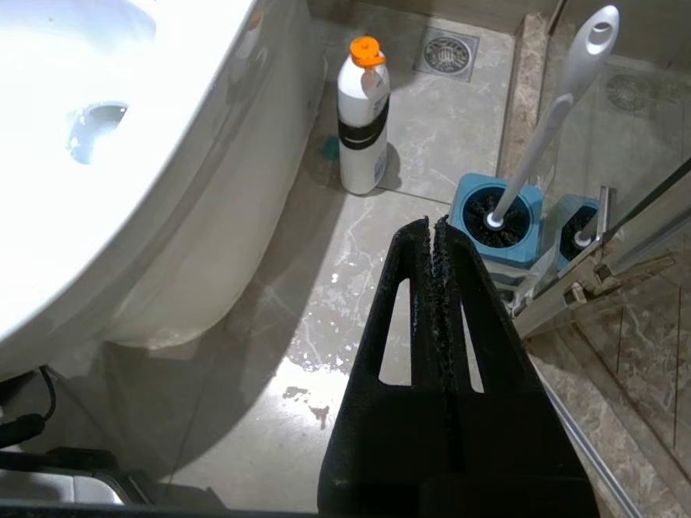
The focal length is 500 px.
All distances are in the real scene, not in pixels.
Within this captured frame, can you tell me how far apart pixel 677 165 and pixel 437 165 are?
48.2 cm

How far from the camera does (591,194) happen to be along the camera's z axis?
0.416 metres

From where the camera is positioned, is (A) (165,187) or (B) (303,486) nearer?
(A) (165,187)

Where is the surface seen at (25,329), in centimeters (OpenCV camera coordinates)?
(-18.1, 4.0, 29.4)

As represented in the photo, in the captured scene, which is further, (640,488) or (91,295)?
(640,488)

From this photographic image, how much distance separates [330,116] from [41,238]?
535 mm

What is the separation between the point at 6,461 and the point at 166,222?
26.8 cm

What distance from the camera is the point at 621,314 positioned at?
640 millimetres

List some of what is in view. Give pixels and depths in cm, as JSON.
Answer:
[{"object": "white bottle", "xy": [362, 129], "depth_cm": 58.3}]

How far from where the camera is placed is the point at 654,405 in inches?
23.71

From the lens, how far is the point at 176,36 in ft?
1.168

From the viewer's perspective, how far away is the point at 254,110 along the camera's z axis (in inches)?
21.91

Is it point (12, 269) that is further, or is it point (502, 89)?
point (502, 89)

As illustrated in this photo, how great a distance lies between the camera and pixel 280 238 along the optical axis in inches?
27.84

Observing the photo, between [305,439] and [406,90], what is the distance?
54.2 centimetres

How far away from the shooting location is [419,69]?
0.811 metres

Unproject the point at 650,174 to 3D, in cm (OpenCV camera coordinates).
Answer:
(19.9, -5.6, 31.4)

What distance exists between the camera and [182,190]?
36.7 cm
